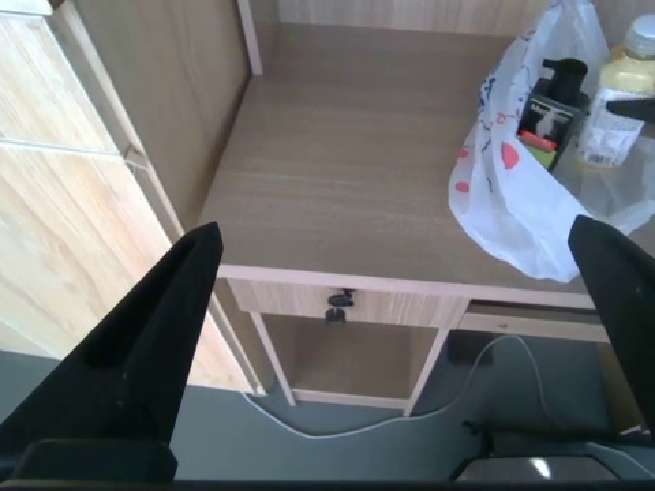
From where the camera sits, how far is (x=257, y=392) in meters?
1.05

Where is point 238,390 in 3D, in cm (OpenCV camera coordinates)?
(-20.1, 32.6, 102.9)

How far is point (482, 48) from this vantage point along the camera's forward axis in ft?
2.31

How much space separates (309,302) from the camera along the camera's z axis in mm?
540

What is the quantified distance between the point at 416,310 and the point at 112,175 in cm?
36.1

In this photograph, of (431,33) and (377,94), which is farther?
(431,33)

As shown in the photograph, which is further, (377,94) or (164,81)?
(377,94)

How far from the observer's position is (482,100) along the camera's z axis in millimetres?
533

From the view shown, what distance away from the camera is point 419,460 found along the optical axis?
1000 mm

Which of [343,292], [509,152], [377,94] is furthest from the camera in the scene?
[377,94]

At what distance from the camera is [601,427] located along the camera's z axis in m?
1.02

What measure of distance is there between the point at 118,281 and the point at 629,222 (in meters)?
0.63

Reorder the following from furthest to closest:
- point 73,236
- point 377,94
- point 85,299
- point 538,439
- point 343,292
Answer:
1. point 538,439
2. point 85,299
3. point 377,94
4. point 73,236
5. point 343,292

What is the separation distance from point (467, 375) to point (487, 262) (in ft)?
2.37

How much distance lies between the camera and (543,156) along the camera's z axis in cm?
53.2

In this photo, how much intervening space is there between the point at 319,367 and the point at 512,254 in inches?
26.14

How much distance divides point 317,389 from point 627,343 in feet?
3.09

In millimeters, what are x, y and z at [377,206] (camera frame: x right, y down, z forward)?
(56, -44, 523)

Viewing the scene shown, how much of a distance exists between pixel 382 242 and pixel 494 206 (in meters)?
0.12

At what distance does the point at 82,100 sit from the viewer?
377mm

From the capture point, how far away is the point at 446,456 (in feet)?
3.29

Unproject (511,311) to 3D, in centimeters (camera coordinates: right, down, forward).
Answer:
(22.1, 8.1, 54.4)
